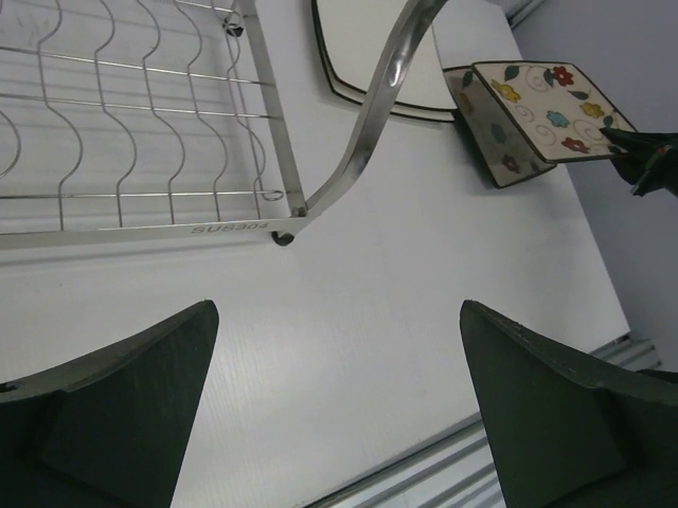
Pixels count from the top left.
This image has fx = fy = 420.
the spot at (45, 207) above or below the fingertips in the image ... above
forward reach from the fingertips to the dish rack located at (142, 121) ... 269 mm
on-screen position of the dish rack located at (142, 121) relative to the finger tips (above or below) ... above
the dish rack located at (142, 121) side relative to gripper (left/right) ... left
